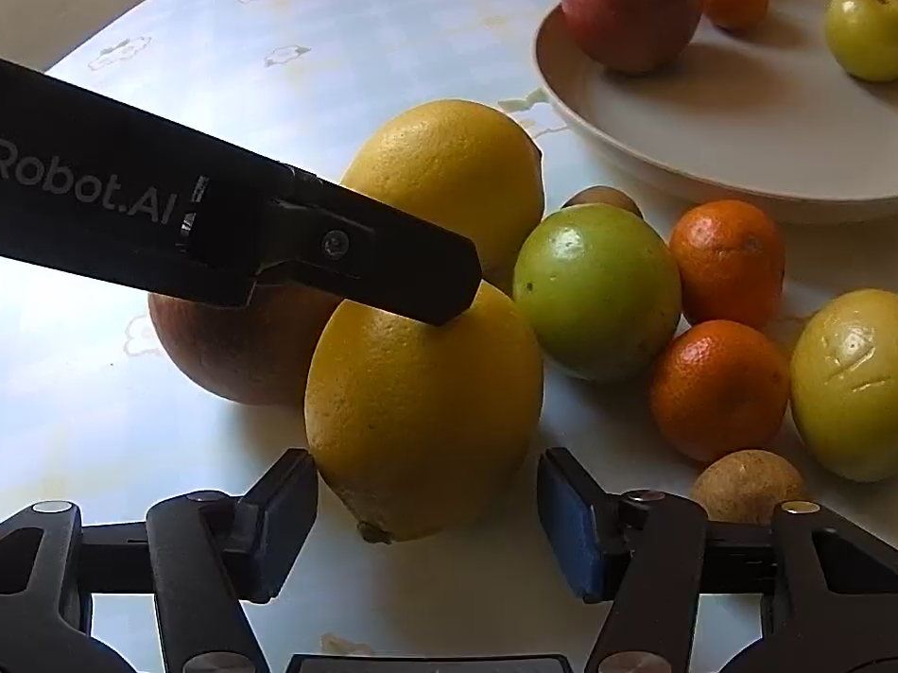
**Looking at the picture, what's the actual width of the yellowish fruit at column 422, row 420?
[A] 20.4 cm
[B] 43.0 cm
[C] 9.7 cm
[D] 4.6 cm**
[D]

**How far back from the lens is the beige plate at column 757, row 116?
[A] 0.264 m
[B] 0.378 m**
[A]

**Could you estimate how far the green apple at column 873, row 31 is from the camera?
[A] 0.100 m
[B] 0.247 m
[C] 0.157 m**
[B]

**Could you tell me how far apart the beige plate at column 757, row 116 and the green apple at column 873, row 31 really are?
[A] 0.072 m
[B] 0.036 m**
[A]

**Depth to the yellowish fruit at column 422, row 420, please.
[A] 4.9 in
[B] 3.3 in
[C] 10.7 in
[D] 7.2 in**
[A]

